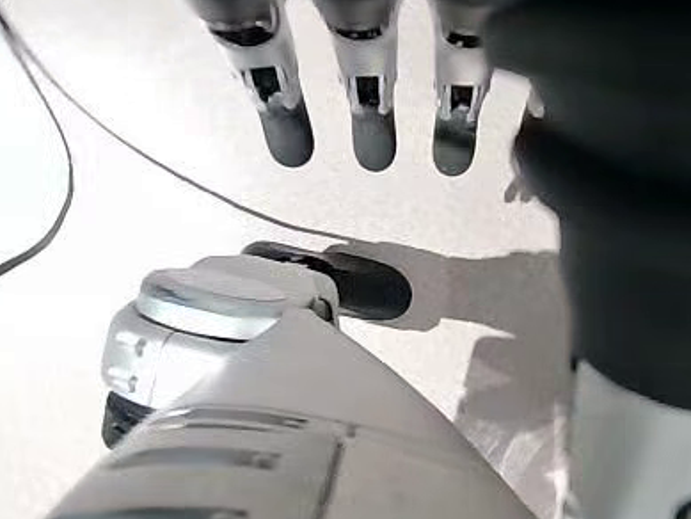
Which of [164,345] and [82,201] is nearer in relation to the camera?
[164,345]

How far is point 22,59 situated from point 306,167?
0.300 m

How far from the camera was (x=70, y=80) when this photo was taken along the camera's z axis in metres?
0.638

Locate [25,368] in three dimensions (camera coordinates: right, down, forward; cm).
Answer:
(-35.2, 12.5, 64.5)

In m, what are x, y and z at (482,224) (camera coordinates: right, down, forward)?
(0.175, -0.044, 0.689)

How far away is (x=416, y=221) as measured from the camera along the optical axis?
68.8 cm

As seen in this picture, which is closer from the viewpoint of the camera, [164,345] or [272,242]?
[164,345]

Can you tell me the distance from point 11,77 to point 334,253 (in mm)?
374

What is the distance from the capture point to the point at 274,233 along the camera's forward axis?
670 millimetres

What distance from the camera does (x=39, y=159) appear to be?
0.639 meters

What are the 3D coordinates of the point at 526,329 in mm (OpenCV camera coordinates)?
(240, 92, 694)

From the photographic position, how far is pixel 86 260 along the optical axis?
2.121 ft

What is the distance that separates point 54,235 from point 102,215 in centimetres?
5.4

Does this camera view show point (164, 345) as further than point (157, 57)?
No

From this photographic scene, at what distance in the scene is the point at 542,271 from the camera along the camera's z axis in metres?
0.692

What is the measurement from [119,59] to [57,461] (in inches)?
17.70

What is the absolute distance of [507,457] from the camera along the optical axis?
701 mm

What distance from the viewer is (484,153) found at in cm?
68.6

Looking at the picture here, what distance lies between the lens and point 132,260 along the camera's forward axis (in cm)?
65.1

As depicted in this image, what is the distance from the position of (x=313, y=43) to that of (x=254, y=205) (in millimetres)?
197

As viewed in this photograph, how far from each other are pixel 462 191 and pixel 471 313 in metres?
0.157
